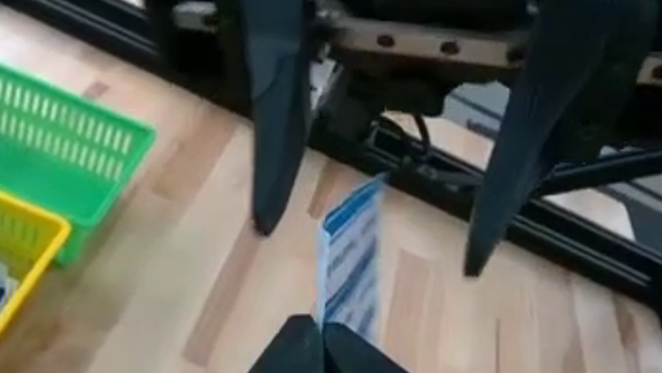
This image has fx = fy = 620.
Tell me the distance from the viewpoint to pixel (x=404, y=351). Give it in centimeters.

I'd say 46.7 cm.

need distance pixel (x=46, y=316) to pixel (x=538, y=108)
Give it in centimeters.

Approximately 31.7 cm.

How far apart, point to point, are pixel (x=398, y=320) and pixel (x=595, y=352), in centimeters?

About 20.1 cm, straight-line.

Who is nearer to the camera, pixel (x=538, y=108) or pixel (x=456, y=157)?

Pixel (x=538, y=108) is closest.

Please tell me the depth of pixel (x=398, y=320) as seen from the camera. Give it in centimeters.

Estimated at 48.9 cm.

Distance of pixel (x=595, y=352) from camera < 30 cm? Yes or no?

No.

